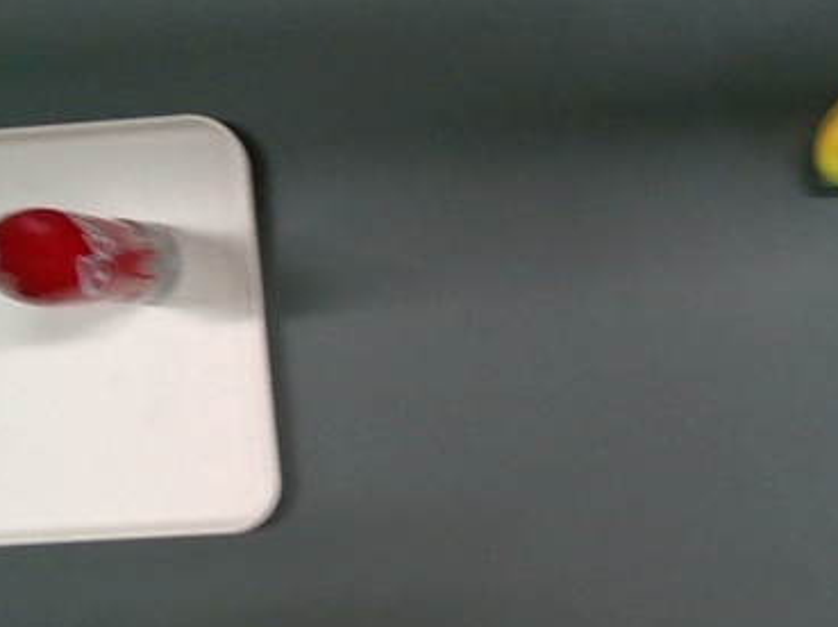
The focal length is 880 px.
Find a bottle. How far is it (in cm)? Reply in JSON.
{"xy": [44, 255], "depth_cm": 42.8}
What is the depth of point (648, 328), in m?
0.561
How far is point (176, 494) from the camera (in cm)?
57.6
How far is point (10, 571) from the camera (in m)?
0.586
